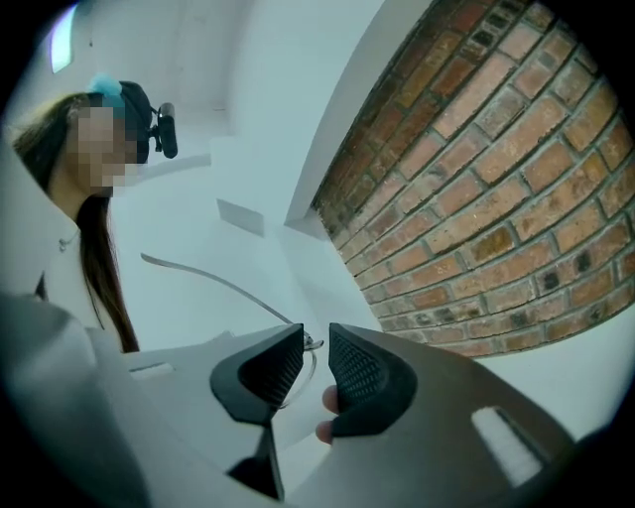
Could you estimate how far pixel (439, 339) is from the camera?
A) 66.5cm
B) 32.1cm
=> B) 32.1cm
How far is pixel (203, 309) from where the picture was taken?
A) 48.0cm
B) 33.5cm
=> A) 48.0cm
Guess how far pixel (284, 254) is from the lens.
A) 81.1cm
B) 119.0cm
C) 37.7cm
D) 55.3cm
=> D) 55.3cm
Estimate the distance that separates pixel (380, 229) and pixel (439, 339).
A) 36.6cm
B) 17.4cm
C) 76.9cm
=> A) 36.6cm
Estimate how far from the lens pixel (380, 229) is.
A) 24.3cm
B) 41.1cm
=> B) 41.1cm
